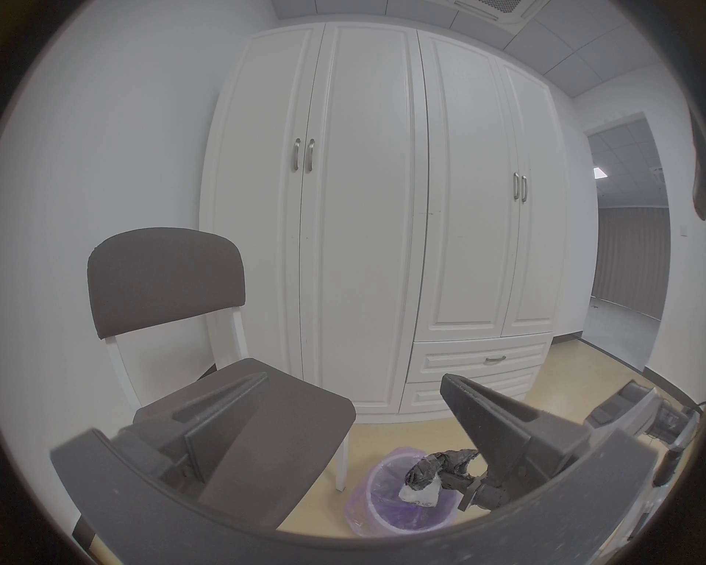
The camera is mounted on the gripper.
Q: How far from the camera would you say the spot at x=235, y=311 is? I need it in centimeters.
A: roughly 49.6 centimetres
Q: The spot at x=290, y=112 or the spot at x=521, y=263, farther from camera?
A: the spot at x=521, y=263
Q: Camera-to-spot at x=410, y=295 range? I need it in centimeters.
A: roughly 61.5 centimetres
Q: Tell me how far it is between the spot at x=412, y=112 and the spot at x=235, y=311. I need it in centimeters.
A: roughly 84.7 centimetres
Q: What is the distance between the camera and the spot at x=203, y=205? I need it in centimeters.
A: roughly 54.9 centimetres
Q: The spot at x=397, y=149 is how far from the camera? I need it in centimeters.
A: roughly 52.1 centimetres
Q: Let me check the distance from the spot at x=521, y=263 to the spot at x=410, y=295. I need it in centimeters.
A: roughly 49.4 centimetres
